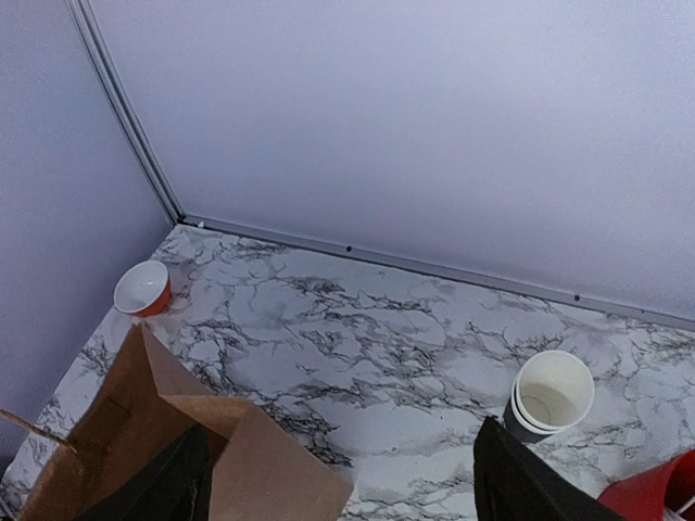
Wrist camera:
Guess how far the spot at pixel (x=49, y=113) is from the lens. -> 19.5 inches.
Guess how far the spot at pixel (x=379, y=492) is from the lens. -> 15.3 inches.
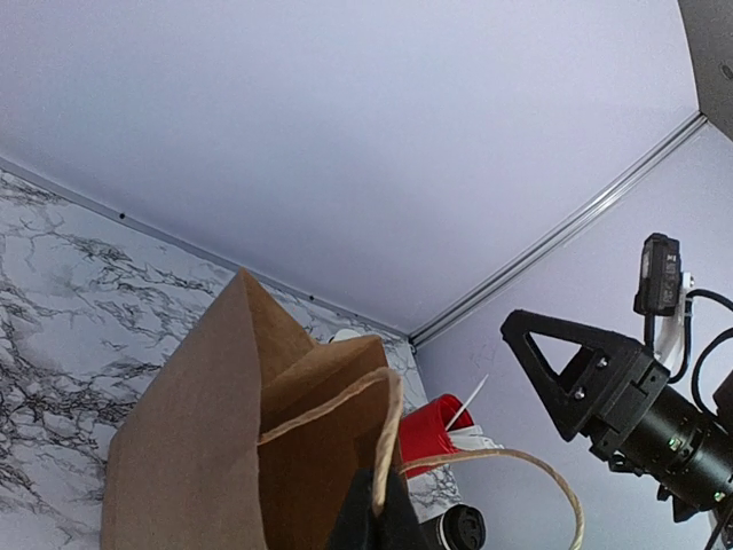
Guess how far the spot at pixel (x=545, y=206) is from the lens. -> 30.7 inches.
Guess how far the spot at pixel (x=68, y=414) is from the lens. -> 12.1 inches.
